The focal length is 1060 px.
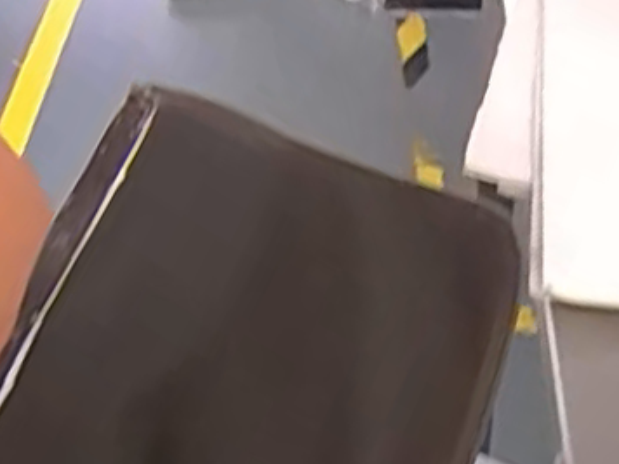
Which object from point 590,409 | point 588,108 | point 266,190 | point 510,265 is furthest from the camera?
point 588,108

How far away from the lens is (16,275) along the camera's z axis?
39.9 cm

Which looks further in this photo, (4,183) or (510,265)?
(4,183)

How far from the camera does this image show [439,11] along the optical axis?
1.633m

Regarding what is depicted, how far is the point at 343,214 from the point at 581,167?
0.928ft

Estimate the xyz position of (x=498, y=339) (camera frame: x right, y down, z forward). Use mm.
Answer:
(55, 31, 308)

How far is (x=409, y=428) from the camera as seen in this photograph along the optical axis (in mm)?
312

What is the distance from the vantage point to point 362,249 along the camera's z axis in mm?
336

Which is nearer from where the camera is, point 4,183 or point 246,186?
point 246,186

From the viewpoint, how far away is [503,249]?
1.017ft

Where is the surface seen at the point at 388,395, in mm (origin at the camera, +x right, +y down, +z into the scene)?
(24, 49, 319)

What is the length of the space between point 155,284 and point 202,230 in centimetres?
2.4

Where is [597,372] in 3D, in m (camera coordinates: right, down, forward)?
(0.111, 0.054, 0.410)

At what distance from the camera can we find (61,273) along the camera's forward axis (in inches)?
12.74

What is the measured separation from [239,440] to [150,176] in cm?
9.3

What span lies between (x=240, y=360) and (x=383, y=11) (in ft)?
4.666

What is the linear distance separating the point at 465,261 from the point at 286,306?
62 millimetres

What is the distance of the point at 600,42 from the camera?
553 millimetres

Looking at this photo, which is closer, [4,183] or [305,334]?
[305,334]

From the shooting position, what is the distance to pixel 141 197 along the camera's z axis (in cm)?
36.1

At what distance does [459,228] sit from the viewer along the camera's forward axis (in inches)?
12.54

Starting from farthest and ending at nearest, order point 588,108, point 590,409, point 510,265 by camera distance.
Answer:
point 588,108
point 590,409
point 510,265

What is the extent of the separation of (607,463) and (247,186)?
0.184 metres
